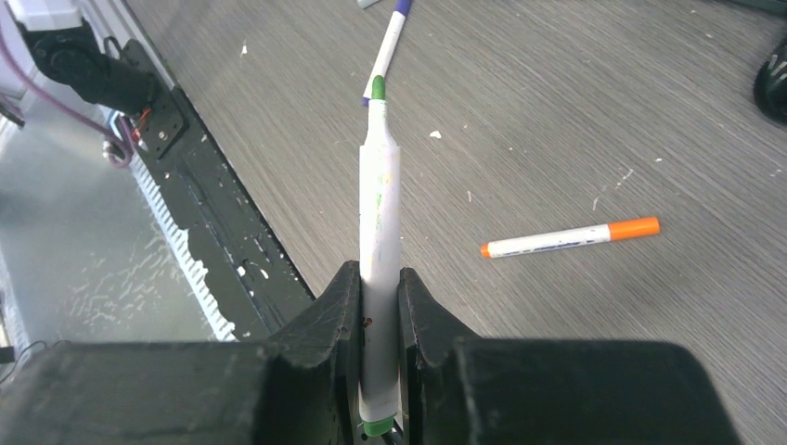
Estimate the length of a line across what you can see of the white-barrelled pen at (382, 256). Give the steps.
Real size ≈ 1.1 cm
Endpoints: (360, 256), (399, 256)
Size in the image = 399 - 360 = 39 px
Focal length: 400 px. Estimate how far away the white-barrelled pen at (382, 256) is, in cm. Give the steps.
Distance from the camera = focal length · real size / size in the image = 400 · 1.1 / 39 = 11.3 cm
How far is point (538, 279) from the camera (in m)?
0.308
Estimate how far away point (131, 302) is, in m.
0.518
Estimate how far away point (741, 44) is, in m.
0.266
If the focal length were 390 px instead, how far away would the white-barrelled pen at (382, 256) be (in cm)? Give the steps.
Distance from the camera = focal length · real size / size in the image = 390 · 1.1 / 39 = 11.0 cm
